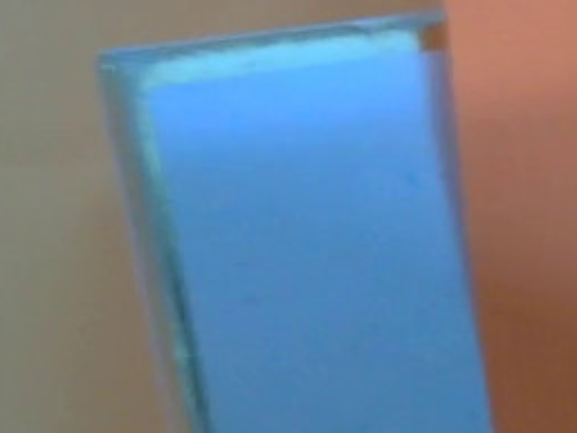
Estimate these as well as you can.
Input: Is the point at x=432, y=252 less than 5 cm from the camera? Return a boolean.
Output: false
Input: So how far away from us is the point at x=32, y=364 in this picture? Reply in plain English.
Output: Around 14.5 cm.
Input: Determine whether the point at x=12, y=14 is positioned farther from the camera than the point at x=236, y=353. Return a boolean.
Output: true
Input: Camera distance of the point at x=557, y=301? Reply in plain English.
Output: The depth is 9.3 cm.
Input: What's the distance to the point at x=553, y=301 from the camera position? Reply in plain English.
Output: I'd estimate 9.3 cm.
